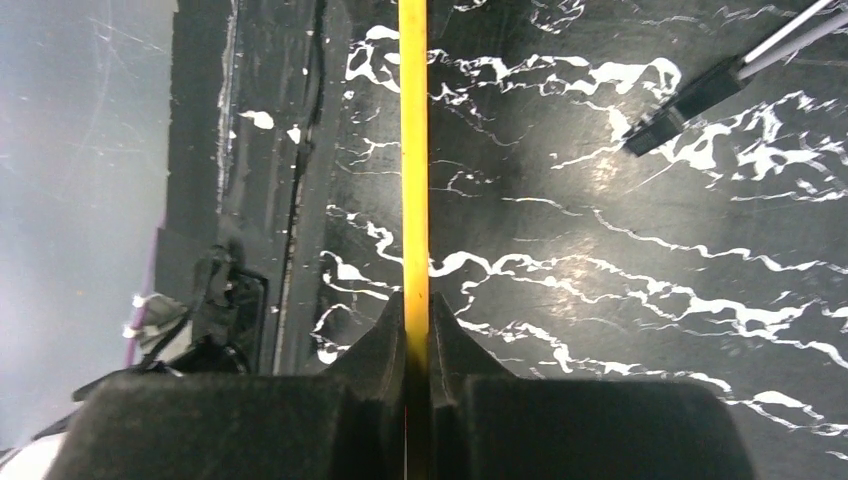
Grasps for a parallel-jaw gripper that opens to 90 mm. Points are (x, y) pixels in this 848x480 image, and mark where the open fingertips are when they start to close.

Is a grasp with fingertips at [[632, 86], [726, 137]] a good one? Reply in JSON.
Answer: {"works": true}

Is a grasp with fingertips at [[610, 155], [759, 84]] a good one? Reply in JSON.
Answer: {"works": true}

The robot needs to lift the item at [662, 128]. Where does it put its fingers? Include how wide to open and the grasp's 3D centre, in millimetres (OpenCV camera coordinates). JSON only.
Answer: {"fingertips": [[657, 87], [695, 135]], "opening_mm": 36, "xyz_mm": [150, -79, 256]}

